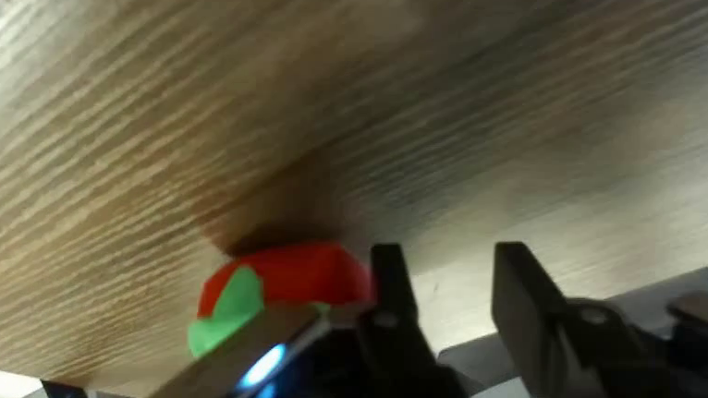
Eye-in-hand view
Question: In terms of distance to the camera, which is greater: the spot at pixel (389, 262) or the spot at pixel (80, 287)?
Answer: the spot at pixel (80, 287)

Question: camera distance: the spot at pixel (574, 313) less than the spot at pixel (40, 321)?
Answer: yes

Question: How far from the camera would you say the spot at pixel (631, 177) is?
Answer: approximately 17.4 centimetres

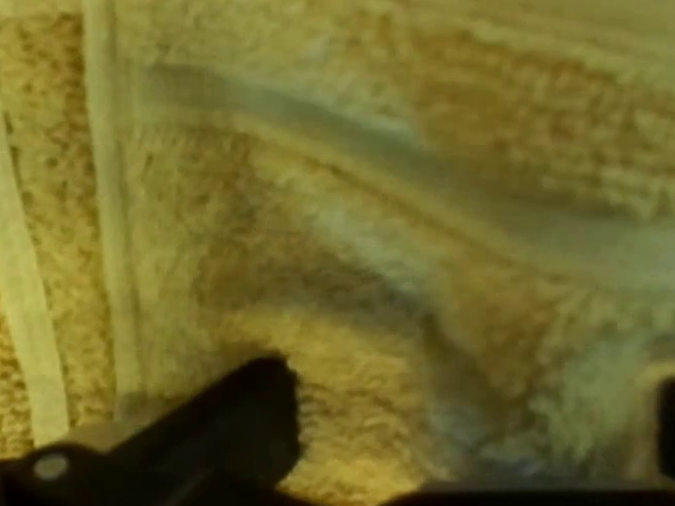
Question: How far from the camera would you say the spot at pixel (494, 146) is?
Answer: approximately 11.7 centimetres

